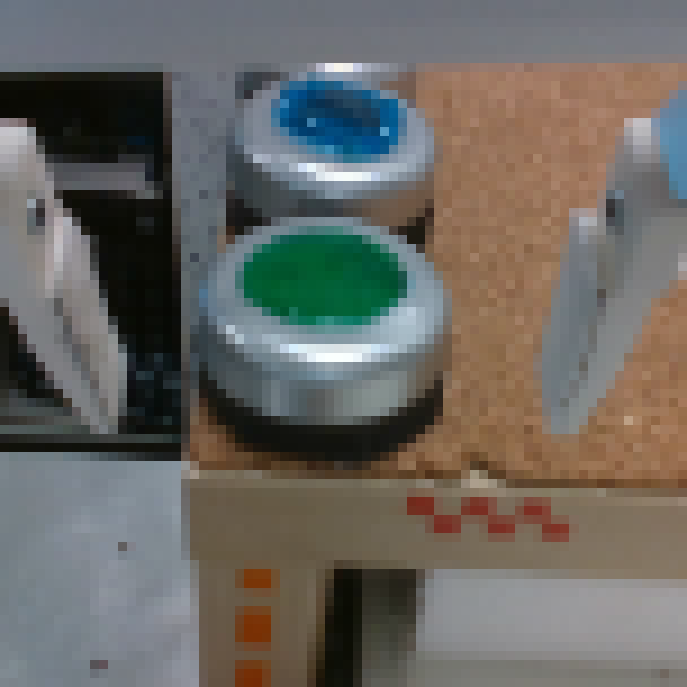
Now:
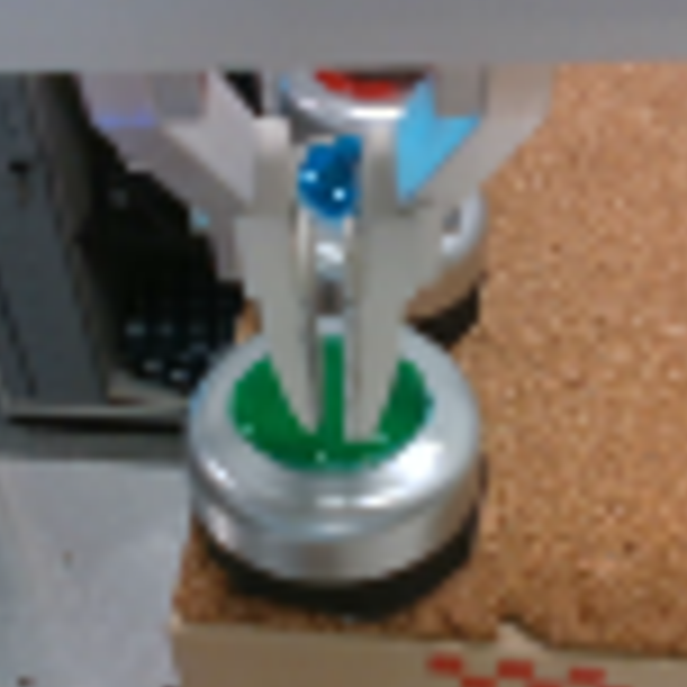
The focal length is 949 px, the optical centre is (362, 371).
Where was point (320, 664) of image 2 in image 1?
[313, 509]
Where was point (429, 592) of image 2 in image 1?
[406, 442]
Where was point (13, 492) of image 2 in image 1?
out of view
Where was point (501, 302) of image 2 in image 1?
[445, 231]
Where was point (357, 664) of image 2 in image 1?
[344, 507]
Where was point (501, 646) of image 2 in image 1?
[467, 483]
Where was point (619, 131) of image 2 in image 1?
[534, 101]
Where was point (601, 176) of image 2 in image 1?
[521, 136]
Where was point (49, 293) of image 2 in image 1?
out of view
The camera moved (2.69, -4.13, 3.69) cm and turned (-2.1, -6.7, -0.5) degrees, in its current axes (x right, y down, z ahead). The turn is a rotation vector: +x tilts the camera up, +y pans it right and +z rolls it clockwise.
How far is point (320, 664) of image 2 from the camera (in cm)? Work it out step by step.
In image 1: (313, 509)
Lens distortion: small
Corrected for the turn = (313, 509) rotated by (2.1, 6.7, 0.5) degrees = (423, 474)
Parallax in y = 474 − 664 = -190 px
Pixels from centre = 474 − 371 = 103 px
Depth = (focal length × move down − pixels from centre × move ahead) ÷ parallax = (949 × (-4.13) − 103 × 3.69) ÷ (-190) = (-3919.37 − 380.07) ÷ (-190) = -4299.44 ÷ (-190) = 22.6 cm
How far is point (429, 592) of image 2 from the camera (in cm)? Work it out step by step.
In image 1: (406, 442)
Lens distortion: small
Corrected for the turn = (406, 442) rotated by (2.1, 6.7, 0.5) degrees = (518, 409)
Parallax in y = 409 − 592 = -183 px
Pixels from centre = 409 − 371 = 38 px
Depth = (focal length × move down − pixels from centre × move ahead) ÷ parallax = (949 × (-4.13) − 38 × 3.69) ÷ (-183) = (-3919.37 − 140.22) ÷ (-183) = -4059.59 ÷ (-183) = 22.2 cm
